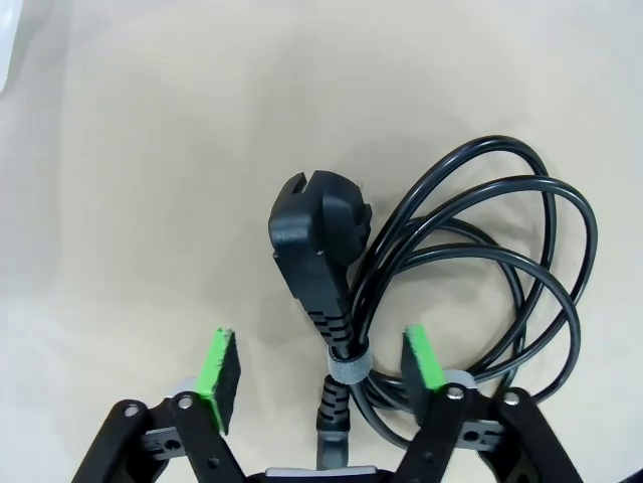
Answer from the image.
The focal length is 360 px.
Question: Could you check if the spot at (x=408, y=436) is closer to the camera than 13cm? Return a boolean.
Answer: False

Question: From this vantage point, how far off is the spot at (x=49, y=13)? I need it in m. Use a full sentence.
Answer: From where the picture was taken, the spot at (x=49, y=13) is about 0.120m away.

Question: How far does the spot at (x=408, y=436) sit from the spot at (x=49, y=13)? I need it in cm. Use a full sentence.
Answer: In the real scene, the spot at (x=49, y=13) and the spot at (x=408, y=436) are separated by 30.4cm, point to point.

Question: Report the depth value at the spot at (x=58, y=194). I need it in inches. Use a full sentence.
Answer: The camera sees the spot at (x=58, y=194) at a depth of 5.6in.

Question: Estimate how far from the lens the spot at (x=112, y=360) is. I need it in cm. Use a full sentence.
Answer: The range from the camera to the spot at (x=112, y=360) is 16.4cm.

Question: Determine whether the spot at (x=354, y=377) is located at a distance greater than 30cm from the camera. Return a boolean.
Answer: False

